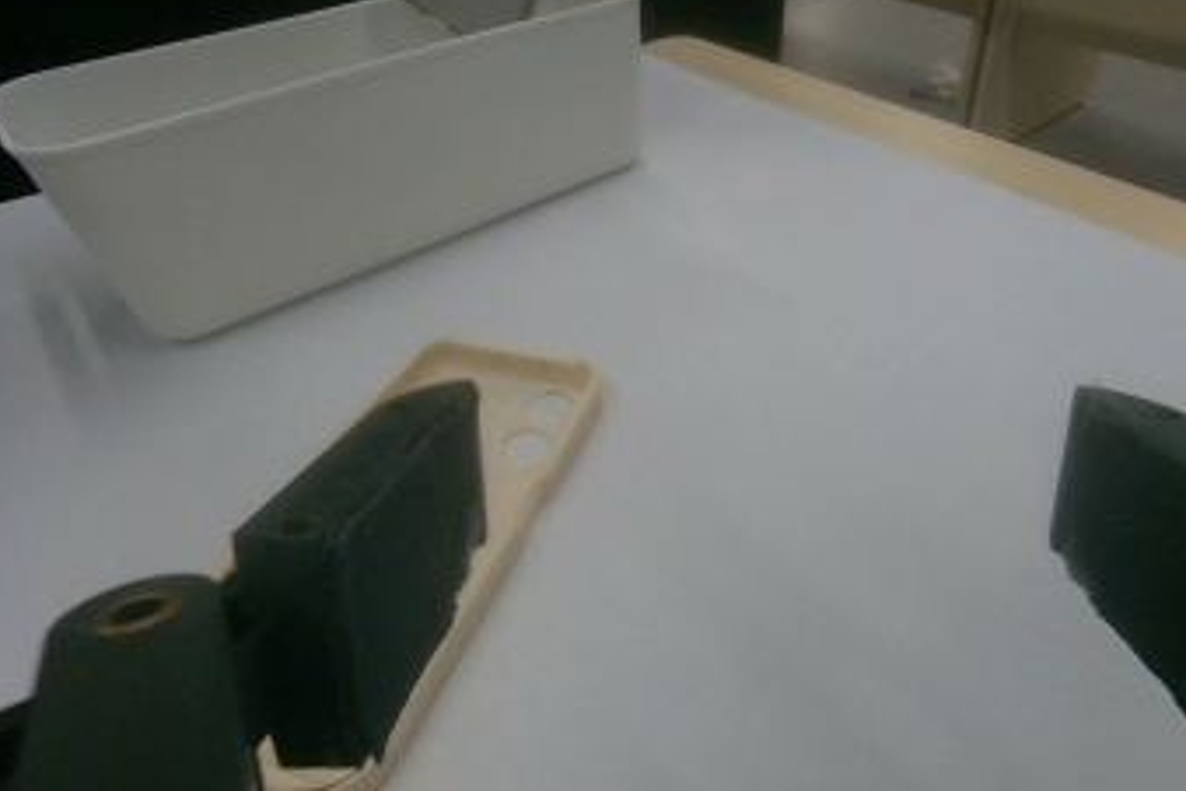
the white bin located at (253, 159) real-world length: 253 mm
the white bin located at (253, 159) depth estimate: 302 mm
